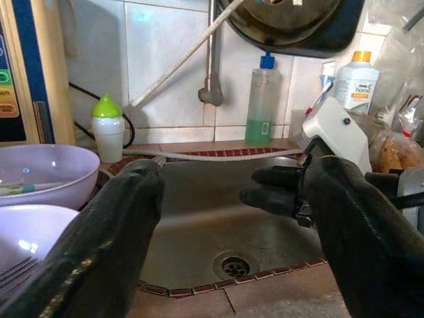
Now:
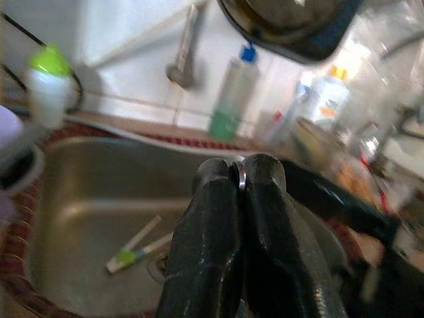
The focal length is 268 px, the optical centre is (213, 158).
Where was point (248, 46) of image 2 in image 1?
[266, 56]
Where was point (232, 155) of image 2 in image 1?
[273, 157]
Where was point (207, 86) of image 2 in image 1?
[237, 100]
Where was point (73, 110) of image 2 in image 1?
[129, 145]
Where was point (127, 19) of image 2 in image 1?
[158, 60]
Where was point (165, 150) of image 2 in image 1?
[210, 163]
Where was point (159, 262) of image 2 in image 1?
[223, 263]
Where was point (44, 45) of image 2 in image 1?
[100, 98]
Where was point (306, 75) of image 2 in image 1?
[328, 67]
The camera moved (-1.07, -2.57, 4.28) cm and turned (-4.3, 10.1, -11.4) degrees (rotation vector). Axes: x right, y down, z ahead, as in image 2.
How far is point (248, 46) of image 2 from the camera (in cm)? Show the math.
In image 1: (266, 56)
Lens distortion: small
With the camera's turn undone = (266, 56) rotated by (4.3, -10.1, 11.4) degrees = (240, 43)
Parallax in x = 240 - 248 = -8 px, too small to triangulate
Estimated depth: about 52.5 cm
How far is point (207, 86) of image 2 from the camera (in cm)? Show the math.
In image 1: (237, 100)
Lens distortion: small
With the camera's turn undone = (237, 100) rotated by (4.3, -10.1, 11.4) degrees = (203, 80)
Parallax in y = 80 - 86 = -6 px, too small to triangulate
Estimated depth: about 55.8 cm
